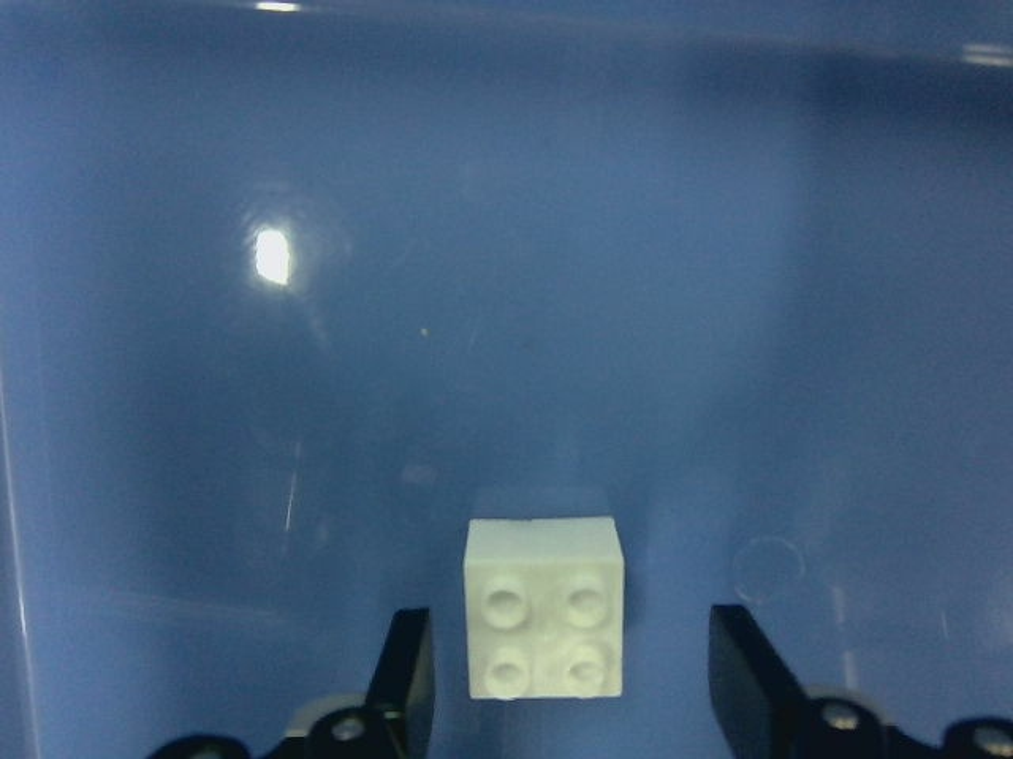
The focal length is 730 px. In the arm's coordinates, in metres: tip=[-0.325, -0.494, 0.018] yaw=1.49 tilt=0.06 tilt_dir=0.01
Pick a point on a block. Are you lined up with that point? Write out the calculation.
Block: at (542, 609)
Spot straight below the gripper: (565, 629)
Offset right in the image: about -0.005 m
Offset up in the image: about 0.005 m
Image right, in the arm's axes = (cos(yaw), sin(yaw)) = (cos(1.49), sin(1.49)) = (0.081, 0.997)
Image up, in the arm's axes = (-sin(yaw), cos(yaw)) = (-0.997, 0.081)
Move = offset right * image right + offset up * image up = -0.005 * (0.081, 0.997) + 0.005 * (-0.997, 0.081) = (-0.005, -0.005) m
New position = tip + move = (-0.325, -0.494) + (-0.005, -0.005) = (-0.330, -0.499) m
Length of the move = sqrt((-0.005)^2 + (-0.005)^2) = 0.007 m
Lined up (within 0.02 m)? 0.007 < 0.02, so yes
